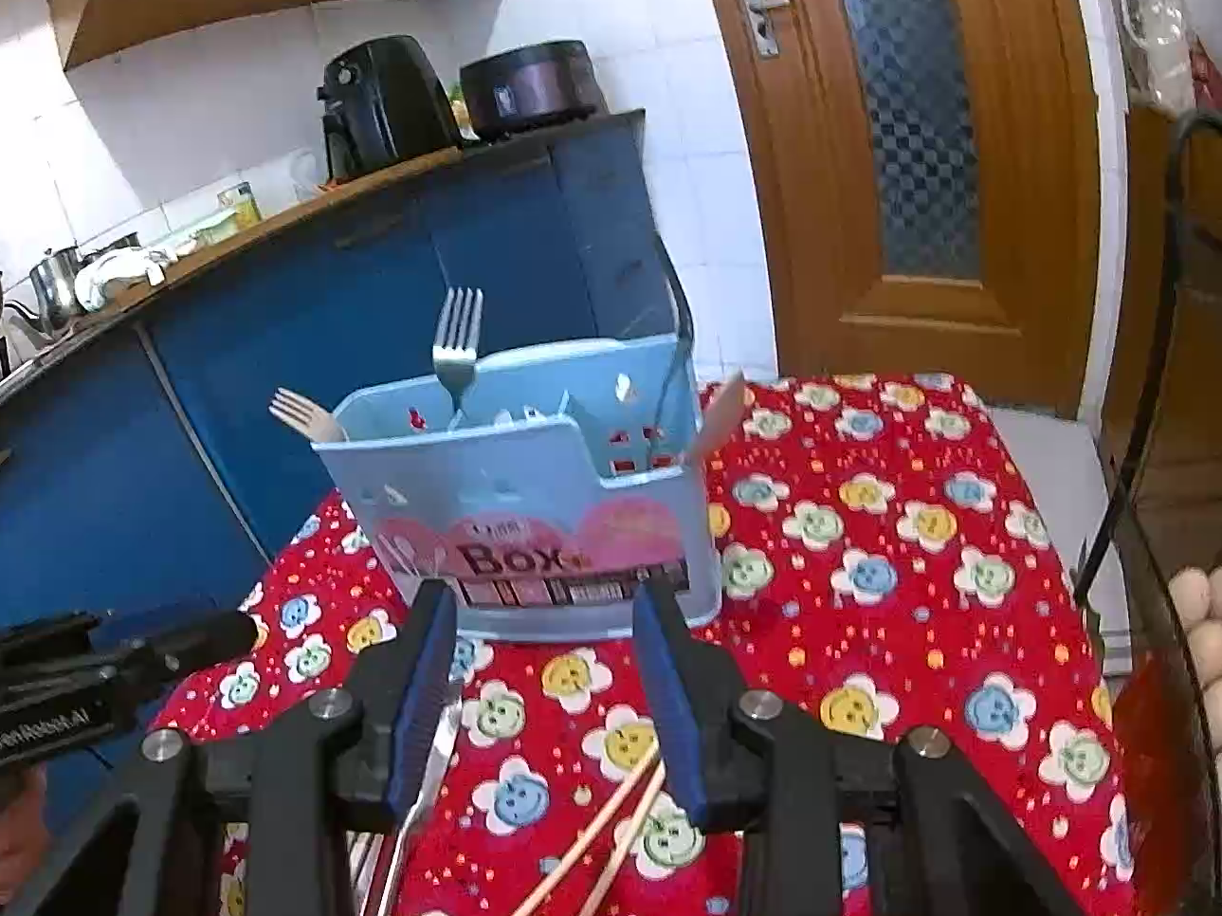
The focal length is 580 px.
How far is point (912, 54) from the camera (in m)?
0.84
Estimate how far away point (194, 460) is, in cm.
62.9
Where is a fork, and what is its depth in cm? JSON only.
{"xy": [457, 331], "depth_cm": 30.7}
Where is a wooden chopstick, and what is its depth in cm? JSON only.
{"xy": [615, 801], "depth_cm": 22.2}
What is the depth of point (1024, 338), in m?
1.01
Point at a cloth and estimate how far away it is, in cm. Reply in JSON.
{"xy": [895, 583], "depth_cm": 27.4}
